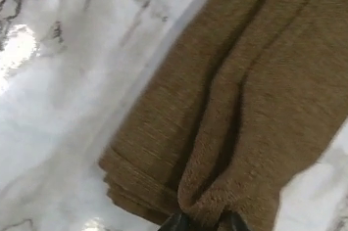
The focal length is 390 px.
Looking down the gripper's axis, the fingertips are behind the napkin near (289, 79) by 6.4 centimeters.
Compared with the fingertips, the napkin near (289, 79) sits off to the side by 3.7 centimeters to the right.
